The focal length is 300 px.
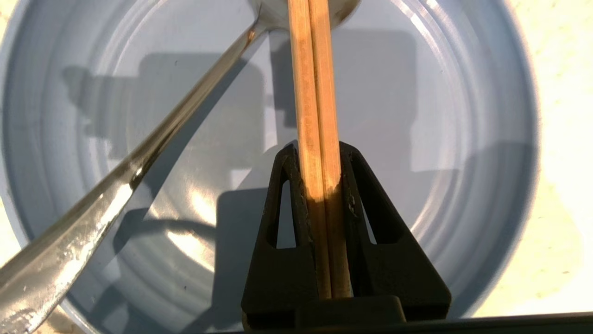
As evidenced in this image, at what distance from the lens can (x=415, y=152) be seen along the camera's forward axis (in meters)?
0.16

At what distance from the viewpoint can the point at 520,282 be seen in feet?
0.56

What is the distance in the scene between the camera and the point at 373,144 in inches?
6.35

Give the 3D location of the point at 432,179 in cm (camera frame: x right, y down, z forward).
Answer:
(7.4, 0.4, 16.4)

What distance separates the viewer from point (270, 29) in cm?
15.1

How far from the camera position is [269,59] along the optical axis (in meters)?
0.15

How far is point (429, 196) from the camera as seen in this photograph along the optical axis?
0.17 meters

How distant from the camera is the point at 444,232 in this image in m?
0.17

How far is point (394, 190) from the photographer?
0.16 metres

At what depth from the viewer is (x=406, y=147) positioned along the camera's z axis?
0.16 metres
